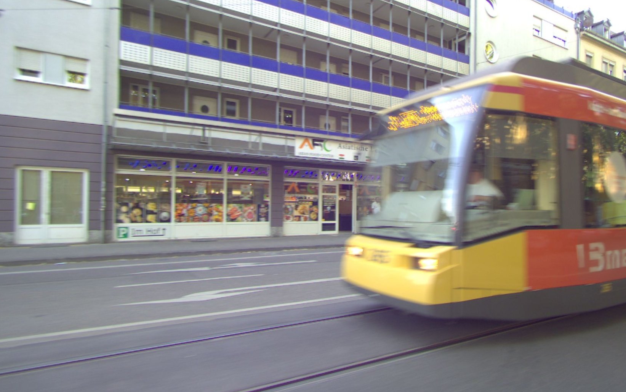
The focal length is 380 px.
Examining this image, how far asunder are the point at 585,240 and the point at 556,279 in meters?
0.70

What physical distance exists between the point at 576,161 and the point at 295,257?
332 inches

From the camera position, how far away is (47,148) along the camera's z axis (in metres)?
12.2

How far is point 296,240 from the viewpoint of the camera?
1528 centimetres

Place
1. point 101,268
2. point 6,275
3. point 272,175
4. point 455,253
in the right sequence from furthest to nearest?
point 272,175 > point 101,268 > point 6,275 > point 455,253

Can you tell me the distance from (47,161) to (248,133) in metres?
6.85

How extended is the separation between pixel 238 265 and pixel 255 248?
2.89m

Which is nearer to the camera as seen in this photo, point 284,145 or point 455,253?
point 455,253

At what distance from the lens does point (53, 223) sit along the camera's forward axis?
1236cm

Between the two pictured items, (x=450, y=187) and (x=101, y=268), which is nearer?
(x=450, y=187)

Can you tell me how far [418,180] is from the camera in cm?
655

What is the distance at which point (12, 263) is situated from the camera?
9892 millimetres

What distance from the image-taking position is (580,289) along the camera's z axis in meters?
4.49

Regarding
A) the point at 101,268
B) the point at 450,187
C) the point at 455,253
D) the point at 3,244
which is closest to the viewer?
the point at 455,253

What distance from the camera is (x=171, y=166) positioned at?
14152 mm

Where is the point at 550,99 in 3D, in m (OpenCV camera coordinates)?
(2.82, -1.10, 4.45)

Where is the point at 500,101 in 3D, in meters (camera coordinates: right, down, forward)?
(2.11, -1.02, 4.22)

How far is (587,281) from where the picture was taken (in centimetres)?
456

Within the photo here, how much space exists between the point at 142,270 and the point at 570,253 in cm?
893

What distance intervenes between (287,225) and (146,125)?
6797 millimetres

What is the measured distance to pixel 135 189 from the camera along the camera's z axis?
99.8 feet

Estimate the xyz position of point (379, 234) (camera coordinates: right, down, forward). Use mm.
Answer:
(949, 524, 5360)

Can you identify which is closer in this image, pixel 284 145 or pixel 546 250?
pixel 546 250
